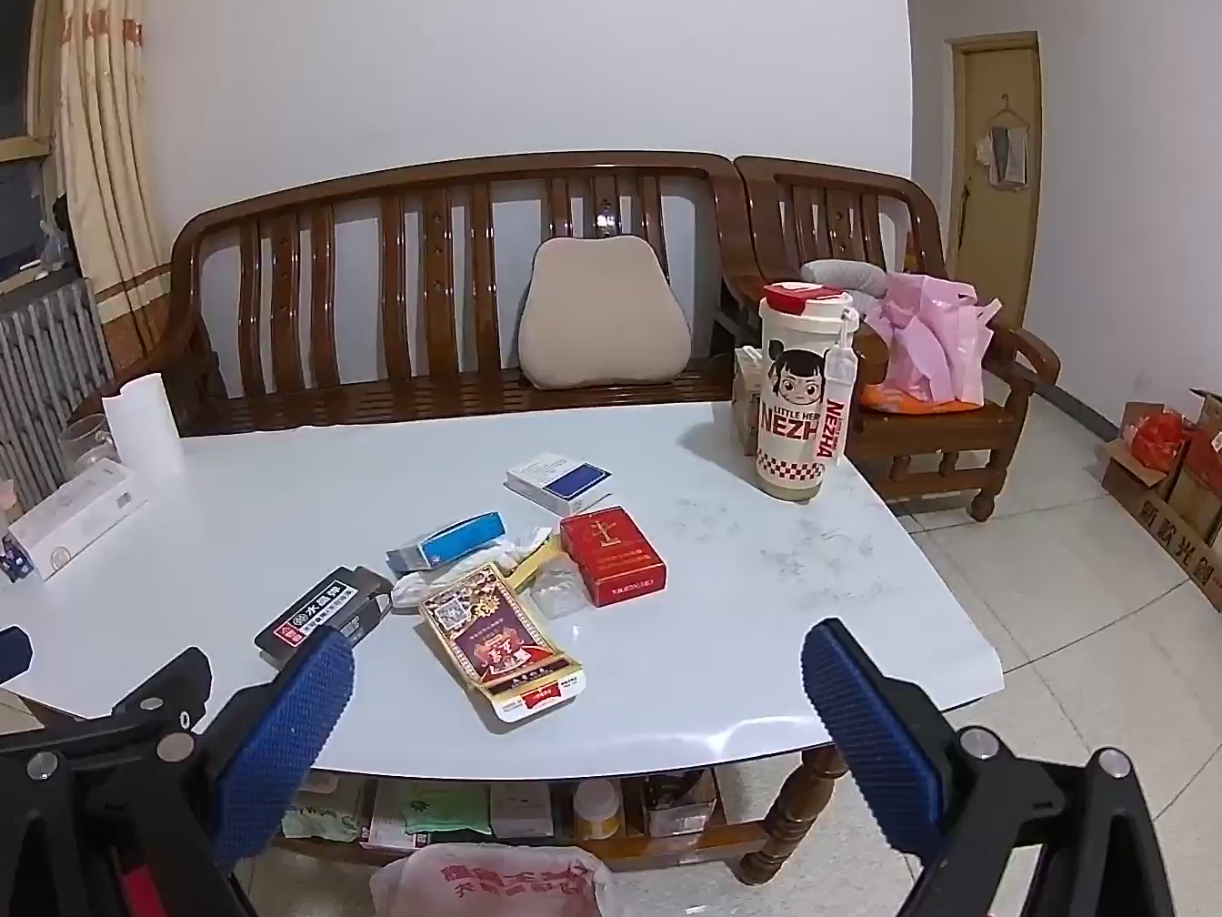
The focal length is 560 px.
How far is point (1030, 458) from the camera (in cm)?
158.0
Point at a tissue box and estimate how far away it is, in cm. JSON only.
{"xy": [105, 494], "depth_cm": 47.6}
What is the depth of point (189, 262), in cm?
124.3
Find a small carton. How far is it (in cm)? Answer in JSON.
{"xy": [564, 486], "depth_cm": 50.8}
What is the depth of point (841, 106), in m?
1.31
